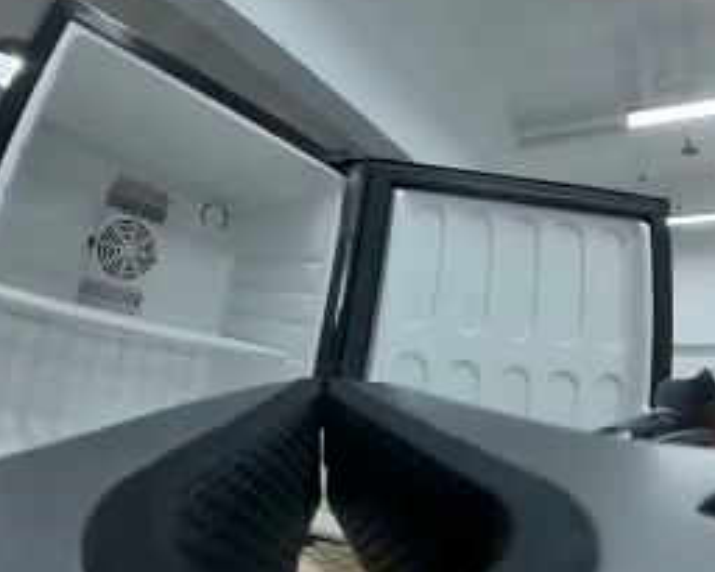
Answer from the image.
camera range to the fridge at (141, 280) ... 54 cm
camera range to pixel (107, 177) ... 49 cm
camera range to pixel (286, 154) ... 48 cm
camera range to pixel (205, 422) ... 9 cm
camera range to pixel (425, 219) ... 51 cm
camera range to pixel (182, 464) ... 7 cm
